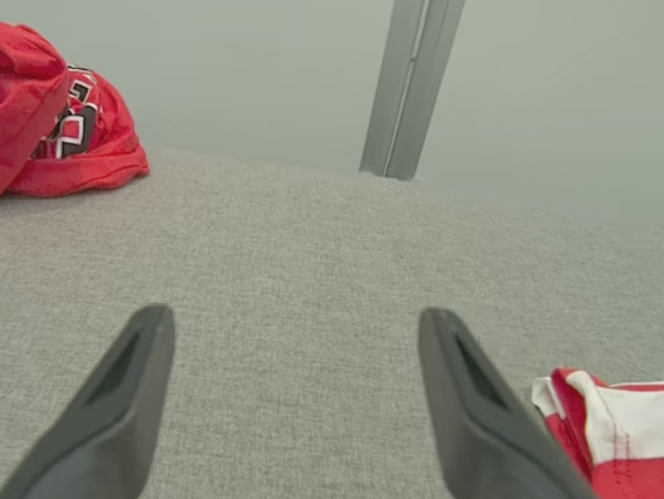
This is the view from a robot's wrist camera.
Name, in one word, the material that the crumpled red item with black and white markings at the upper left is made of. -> Fabric
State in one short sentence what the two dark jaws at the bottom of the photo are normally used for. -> They are used for gripping and picking up objects.
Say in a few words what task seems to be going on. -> Handling or sorting clothes or cloths
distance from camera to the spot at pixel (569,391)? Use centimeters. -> 26.2 cm
